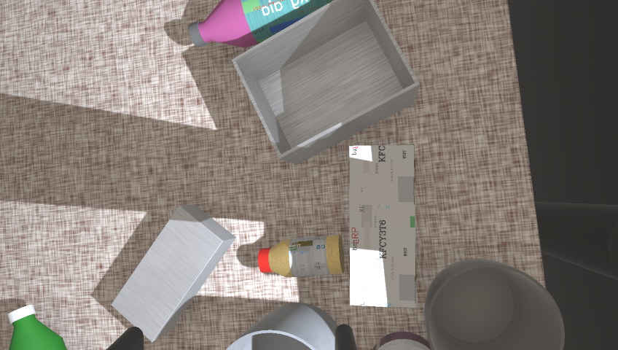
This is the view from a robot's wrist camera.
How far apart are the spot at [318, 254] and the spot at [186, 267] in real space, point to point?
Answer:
About 16.8 cm
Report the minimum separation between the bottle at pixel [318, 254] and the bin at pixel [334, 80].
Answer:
About 9.3 cm
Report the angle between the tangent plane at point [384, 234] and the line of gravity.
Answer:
About 90 degrees
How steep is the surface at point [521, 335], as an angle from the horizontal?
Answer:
About 79 degrees
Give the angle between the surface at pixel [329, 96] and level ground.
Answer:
About 0 degrees
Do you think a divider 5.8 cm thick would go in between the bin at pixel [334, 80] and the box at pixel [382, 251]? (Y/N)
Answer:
N
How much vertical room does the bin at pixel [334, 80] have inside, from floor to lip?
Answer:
About 8.3 cm
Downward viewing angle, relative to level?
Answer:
About 79 degrees
